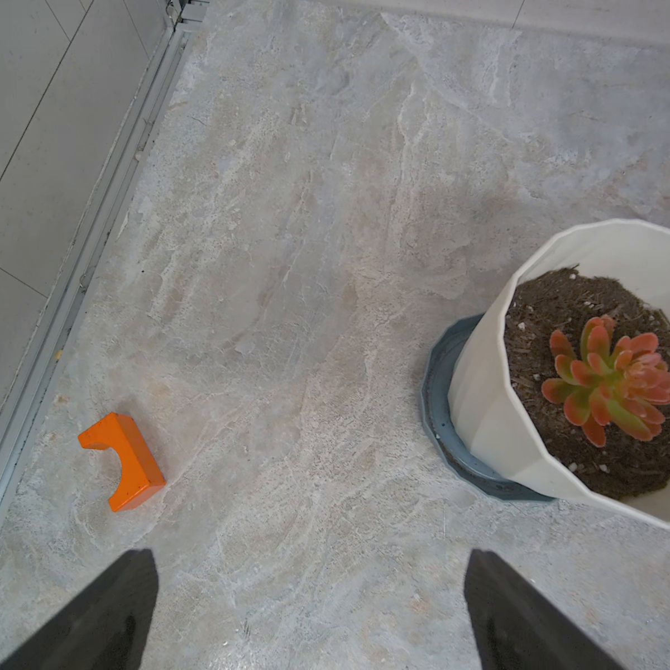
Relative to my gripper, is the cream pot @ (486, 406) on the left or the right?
Right.
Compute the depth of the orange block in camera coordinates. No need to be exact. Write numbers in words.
Twenty-six centimetres.
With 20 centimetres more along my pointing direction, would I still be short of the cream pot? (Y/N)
N.
